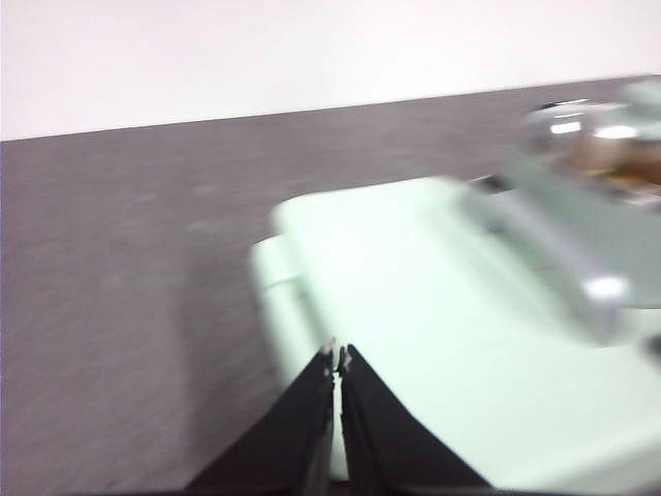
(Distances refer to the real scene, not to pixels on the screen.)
Input: how far is it pixel x=92, y=95 to pixel x=80, y=454
No need to be exact.
Output: approx. 0.49m
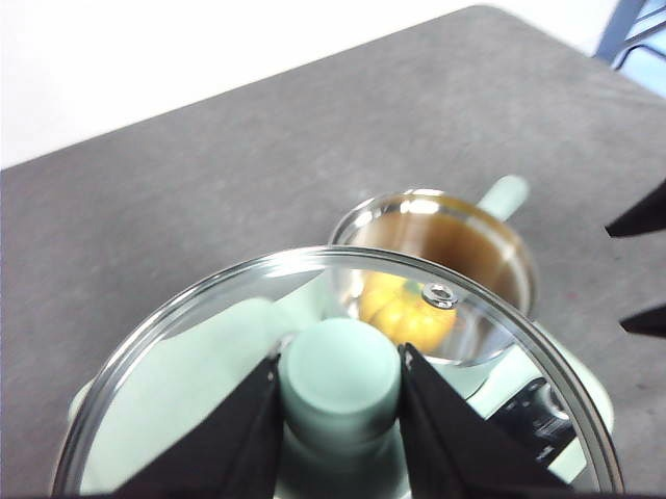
Input: how far is it pixel x=517, y=68 to pixel x=128, y=340
No need to be exact.
Output: approx. 0.82m
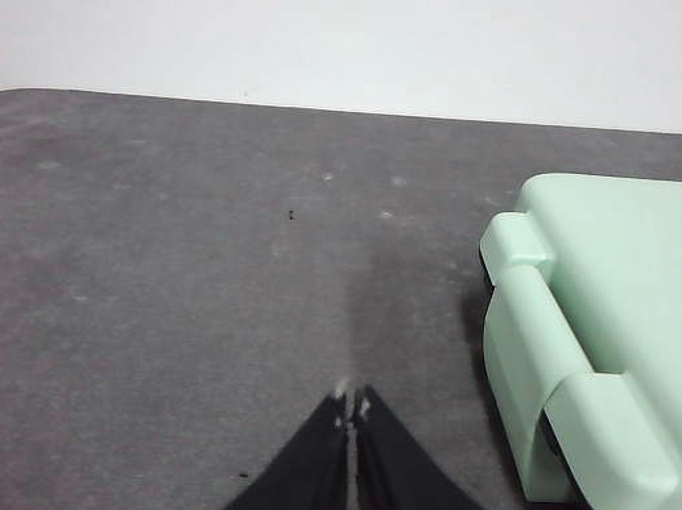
Input: how far is it pixel x=375, y=505 to pixel x=668, y=50
No need to be exact.
Output: approx. 0.74m
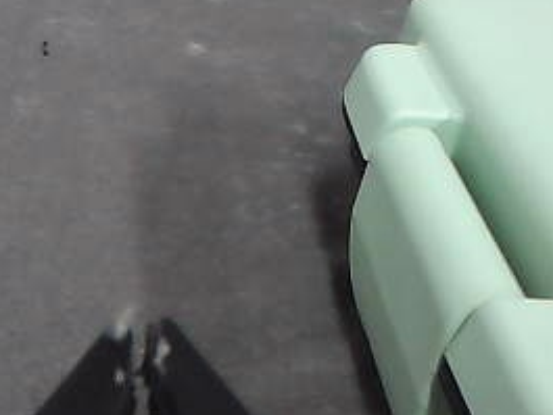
Input: how far is it pixel x=88, y=393 to pixel x=80, y=3
No need to be exact.
Output: approx. 0.42m
